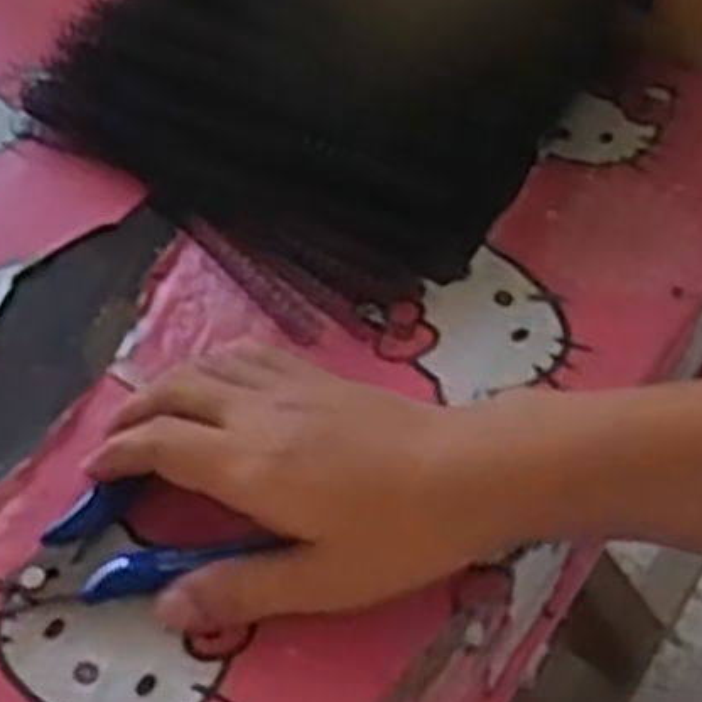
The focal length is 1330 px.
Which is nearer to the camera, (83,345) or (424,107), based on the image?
(83,345)

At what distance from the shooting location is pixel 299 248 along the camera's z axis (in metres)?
0.545

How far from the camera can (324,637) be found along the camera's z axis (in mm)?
445

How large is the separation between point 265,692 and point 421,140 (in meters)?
0.248

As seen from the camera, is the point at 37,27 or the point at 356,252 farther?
the point at 37,27

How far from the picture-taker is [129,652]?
442mm

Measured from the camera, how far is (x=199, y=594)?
436mm

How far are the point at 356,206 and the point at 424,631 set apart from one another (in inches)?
7.04

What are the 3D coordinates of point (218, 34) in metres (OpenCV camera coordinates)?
(-0.061, -0.147, 0.604)

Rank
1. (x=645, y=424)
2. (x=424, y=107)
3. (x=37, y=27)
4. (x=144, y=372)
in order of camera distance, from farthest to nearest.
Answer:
(x=37, y=27) > (x=424, y=107) > (x=144, y=372) > (x=645, y=424)

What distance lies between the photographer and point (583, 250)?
552mm

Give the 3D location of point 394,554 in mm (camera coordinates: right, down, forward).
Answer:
(13, 64, 428)

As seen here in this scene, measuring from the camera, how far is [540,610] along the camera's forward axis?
0.519 m

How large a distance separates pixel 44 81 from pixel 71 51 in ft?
0.063

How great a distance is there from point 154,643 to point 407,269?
185 mm

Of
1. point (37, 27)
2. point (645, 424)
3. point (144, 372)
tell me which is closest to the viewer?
point (645, 424)

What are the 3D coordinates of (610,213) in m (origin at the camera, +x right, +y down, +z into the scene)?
(0.110, -0.059, 0.568)

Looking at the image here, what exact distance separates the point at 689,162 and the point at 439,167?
113 millimetres

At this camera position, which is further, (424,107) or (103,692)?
(424,107)

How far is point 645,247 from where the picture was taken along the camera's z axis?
55.2 centimetres

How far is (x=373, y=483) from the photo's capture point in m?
0.420

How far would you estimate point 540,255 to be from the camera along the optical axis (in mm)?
552

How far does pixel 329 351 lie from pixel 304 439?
9.9cm
